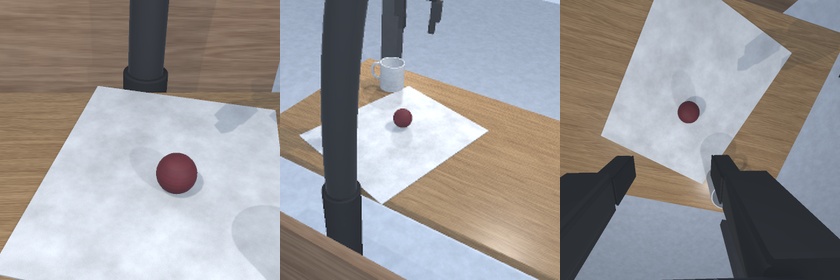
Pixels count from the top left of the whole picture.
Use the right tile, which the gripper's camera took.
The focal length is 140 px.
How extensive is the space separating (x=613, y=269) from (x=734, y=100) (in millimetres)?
2365

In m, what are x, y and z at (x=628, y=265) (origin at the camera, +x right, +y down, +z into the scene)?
(-0.858, 1.493, 1.627)

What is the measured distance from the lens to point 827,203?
158.0 cm

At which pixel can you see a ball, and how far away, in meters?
(688, 112), 0.335 meters

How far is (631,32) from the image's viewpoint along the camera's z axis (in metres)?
0.322

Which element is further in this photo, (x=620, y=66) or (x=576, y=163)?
(x=576, y=163)

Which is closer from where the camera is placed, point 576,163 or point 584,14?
point 584,14

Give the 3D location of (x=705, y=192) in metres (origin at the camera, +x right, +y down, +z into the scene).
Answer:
(0.017, 0.178, 0.482)

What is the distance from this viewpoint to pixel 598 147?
0.397 m

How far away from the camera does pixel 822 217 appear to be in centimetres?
163.8

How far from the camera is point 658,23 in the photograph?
0.320 metres

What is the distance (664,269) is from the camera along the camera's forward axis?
169.8 cm

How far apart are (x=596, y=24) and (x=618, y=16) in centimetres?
5.5

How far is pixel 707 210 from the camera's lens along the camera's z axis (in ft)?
4.839

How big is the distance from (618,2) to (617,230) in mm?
1853

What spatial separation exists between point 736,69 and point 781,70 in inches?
4.64

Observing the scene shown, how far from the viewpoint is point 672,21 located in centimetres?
32.3

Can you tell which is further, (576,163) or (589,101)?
(576,163)
